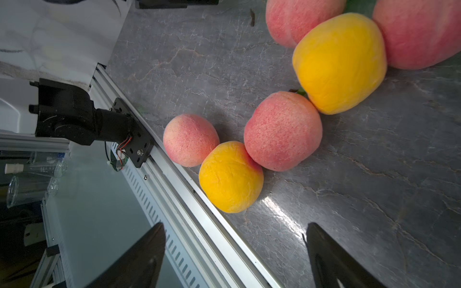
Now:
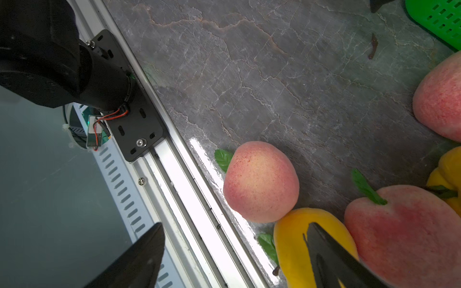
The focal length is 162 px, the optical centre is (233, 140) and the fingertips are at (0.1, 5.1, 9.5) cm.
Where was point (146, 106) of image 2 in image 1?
[140, 130]
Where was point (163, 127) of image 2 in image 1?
[151, 138]
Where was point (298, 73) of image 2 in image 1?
[214, 62]
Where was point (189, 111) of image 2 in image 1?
[163, 121]
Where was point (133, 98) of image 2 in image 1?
[133, 128]
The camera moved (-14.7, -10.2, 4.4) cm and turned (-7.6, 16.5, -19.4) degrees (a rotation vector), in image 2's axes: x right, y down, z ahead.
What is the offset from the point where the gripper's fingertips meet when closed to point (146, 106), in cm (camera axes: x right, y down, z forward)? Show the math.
In image 1: (140, 130)
Lens distortion: small
With the camera's turn undone = (140, 130) rotated by (7.6, -16.5, 19.4) degrees = (75, 54)
Shift in x = 75 − 146 = -71 px
Pixels from centre = 75 − 233 = -158 px
Depth = (focal length × move right − pixels from centre × move ahead) / shift = (162 × (-14.7) − (-158) × 4.4) / (-71) = (-2381.4 − (-695.2)) / (-71) = -1686.2 / (-71) = 23.7 cm
Right of the camera ≈ -12.7 cm
Down from the camera ≈ -4.7 cm
From the fingertips = (right, down, depth) − fingertips = (-12.7, -4.7, 23.7) − (0.1, 5.1, 9.5) = (-12.8, -9.8, 14.2) cm
Between the fingers? no
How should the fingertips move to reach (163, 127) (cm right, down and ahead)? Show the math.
In image 1: (151, 138)
Lens distortion: small
With the camera's turn undone = (151, 138) rotated by (7.6, -16.5, 19.4) degrees = (89, 70)
Shift in x = 89 − 163 = -74 px
Pixels from centre = 89 − 233 = -144 px
Depth = (focal length × move right − pixels from centre × move ahead) / shift = (162 × (-14.7) − (-144) × 4.4) / (-74) = (-2381.4 − (-633.6)) / (-74) = -1747.8 / (-74) = 23.6 cm
Right of the camera = (x − centre x) × depth / focal length = (163 − 233) × 23.6 / 162 = -10.2 cm
Down from the camera = (y − centre y) × depth / focal length = (127 − 140) × 23.6 / 162 = -1.9 cm
From the fingertips = (right, down, depth) − fingertips = (-10.2, -1.9, 23.6) − (0.1, 5.1, 9.5) = (-10.3, -7.0, 14.1) cm
Between the fingers? no
